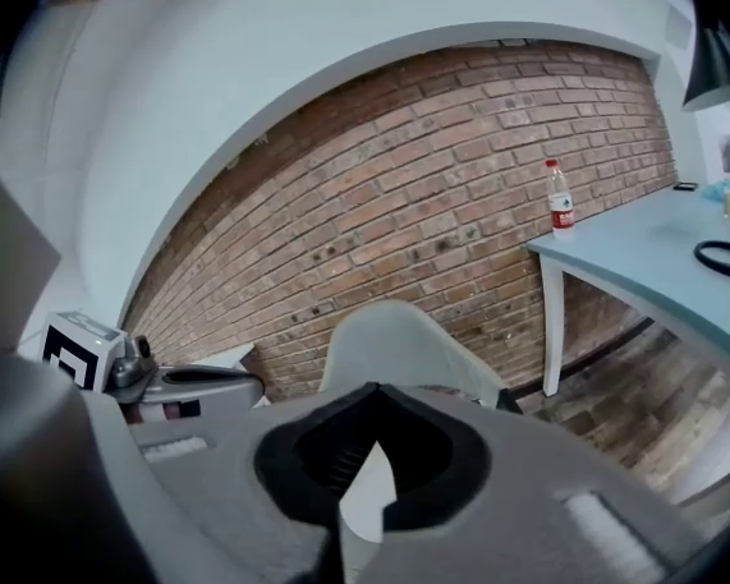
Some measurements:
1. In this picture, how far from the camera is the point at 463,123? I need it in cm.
42.0 cm
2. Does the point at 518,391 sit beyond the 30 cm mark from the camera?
yes
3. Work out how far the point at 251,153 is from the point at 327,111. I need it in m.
0.314 m
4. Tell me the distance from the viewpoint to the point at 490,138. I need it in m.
0.419 m
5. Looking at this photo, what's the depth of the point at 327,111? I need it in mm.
472 mm
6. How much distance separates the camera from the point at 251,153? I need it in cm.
55.7 cm
